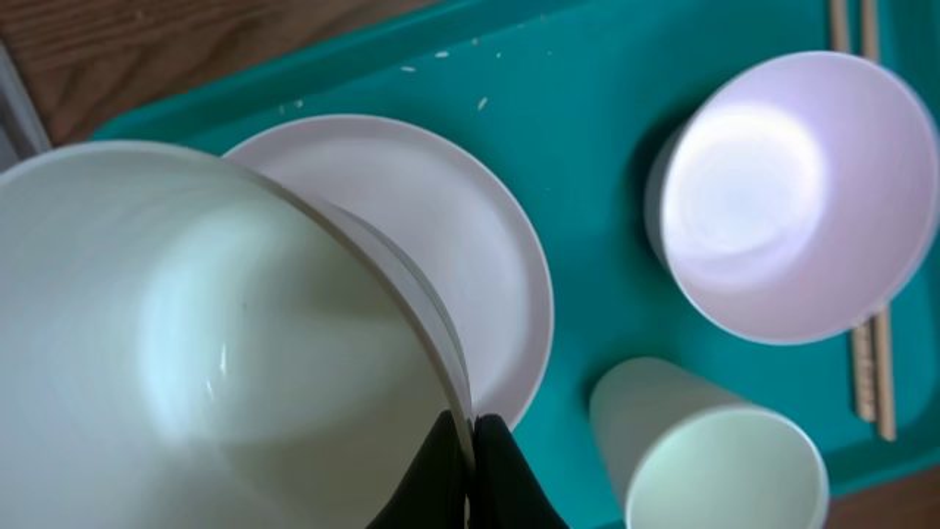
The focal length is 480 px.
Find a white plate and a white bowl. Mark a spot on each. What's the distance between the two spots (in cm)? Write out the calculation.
White plate: pixel (483, 249), depth ≈ 23.2 cm
White bowl: pixel (206, 340), depth ≈ 13.3 cm
Offset across the image ≈ 8.6 cm
Depth offset = 23.2 − 13.3 = 9.9 cm
Total distance = √(offset across the image² + depth offset²) = √(8.6² + 9.9²) = 13.1 cm
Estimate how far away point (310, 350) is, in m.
0.131
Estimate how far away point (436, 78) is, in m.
0.224
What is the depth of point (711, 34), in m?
0.227
